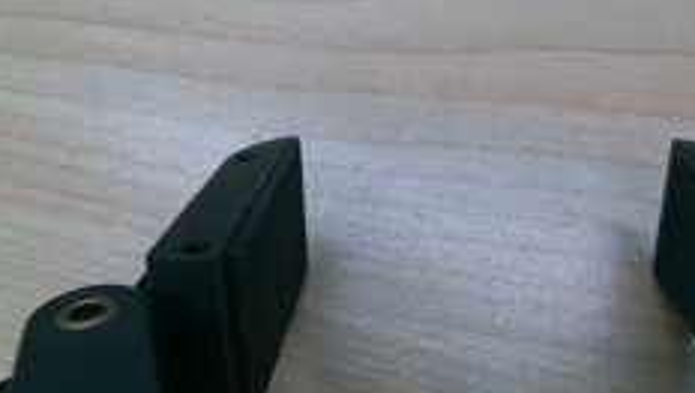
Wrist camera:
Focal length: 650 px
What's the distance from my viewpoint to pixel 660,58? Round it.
~12 centimeters

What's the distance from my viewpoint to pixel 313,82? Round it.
~13 centimeters

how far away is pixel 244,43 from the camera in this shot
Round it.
~14 centimeters

